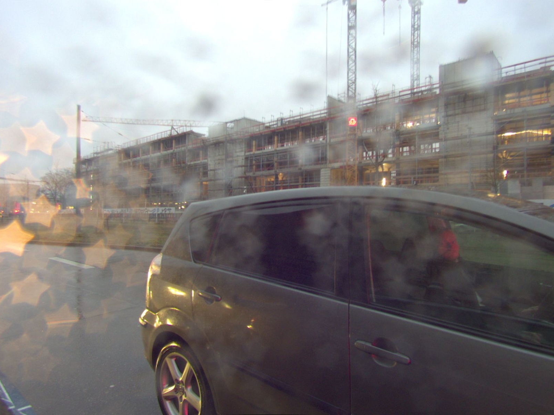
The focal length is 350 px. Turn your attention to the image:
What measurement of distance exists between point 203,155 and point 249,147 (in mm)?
13359

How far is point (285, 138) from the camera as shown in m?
65.1

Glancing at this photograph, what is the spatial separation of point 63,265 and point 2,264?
1927 millimetres

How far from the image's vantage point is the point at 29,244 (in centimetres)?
1527

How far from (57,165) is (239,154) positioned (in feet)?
128

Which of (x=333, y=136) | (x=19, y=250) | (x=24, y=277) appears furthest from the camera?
(x=333, y=136)

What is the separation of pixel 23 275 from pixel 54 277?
2.95 ft

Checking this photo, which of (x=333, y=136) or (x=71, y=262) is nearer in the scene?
(x=71, y=262)

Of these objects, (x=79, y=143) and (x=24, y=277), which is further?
(x=79, y=143)

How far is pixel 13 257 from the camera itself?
11114 millimetres

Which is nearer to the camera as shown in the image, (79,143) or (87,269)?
(87,269)

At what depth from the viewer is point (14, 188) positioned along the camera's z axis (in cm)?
3596

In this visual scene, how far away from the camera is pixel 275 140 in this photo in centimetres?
6058

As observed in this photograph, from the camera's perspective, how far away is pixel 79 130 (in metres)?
27.0

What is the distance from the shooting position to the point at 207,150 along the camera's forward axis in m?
75.2

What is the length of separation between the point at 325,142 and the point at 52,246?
44492mm

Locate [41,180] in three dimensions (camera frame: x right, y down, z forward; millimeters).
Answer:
(-20051, -2248, 28995)

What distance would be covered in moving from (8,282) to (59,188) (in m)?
26.8

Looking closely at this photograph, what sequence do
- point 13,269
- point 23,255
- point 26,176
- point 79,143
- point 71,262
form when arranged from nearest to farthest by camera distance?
1. point 13,269
2. point 71,262
3. point 23,255
4. point 79,143
5. point 26,176

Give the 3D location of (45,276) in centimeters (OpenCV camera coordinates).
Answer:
(-523, 152, 771)

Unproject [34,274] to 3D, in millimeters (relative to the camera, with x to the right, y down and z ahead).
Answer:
(-5688, 1526, 7988)

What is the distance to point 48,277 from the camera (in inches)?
302

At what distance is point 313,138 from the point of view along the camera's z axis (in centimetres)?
6473
